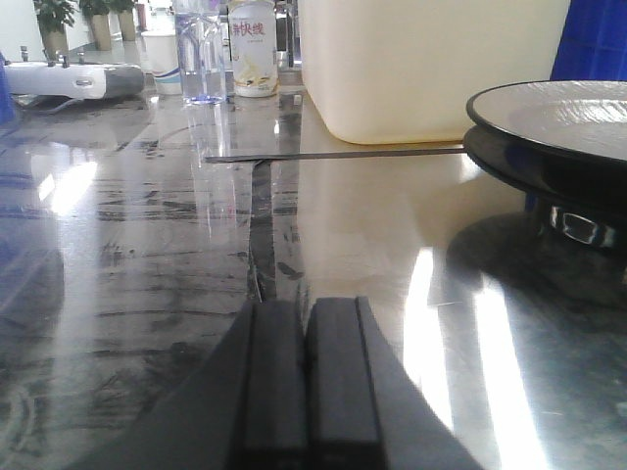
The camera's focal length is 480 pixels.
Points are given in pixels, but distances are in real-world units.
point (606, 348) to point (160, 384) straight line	19.9 cm
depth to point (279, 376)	8.3 cm
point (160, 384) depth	20.3 cm
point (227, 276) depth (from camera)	27.8 cm
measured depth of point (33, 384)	20.3 cm
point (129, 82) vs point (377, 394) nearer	Point (377, 394)
